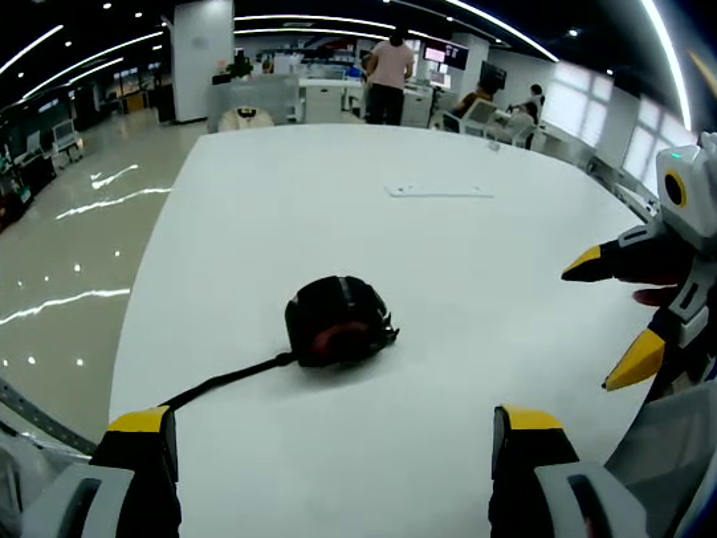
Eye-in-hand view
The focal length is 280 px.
distance to the spot at pixel <395, 117> minus distance to the spot at pixel <485, 403> - 271.8 centimetres.
the spot at pixel <190, 179> vs the spot at pixel <142, 300> farther - The spot at pixel <190, 179>.
the spot at pixel <472, 155> depth - 89.8 centimetres.
camera-to-spot at pixel <558, 286> distance - 40.2 centimetres.
spatial distance the spot at pixel <485, 403> to the spot at pixel <558, 286> - 28.8 centimetres.
the spot at pixel <395, 117> to the spot at pixel <296, 200> straight line - 302.6 centimetres.
camera depth of the spot at pixel <296, 200> - 49.3 centimetres.
measured distance the spot at pixel <472, 155> to the spot at pixel <142, 300> - 102.3 centimetres.
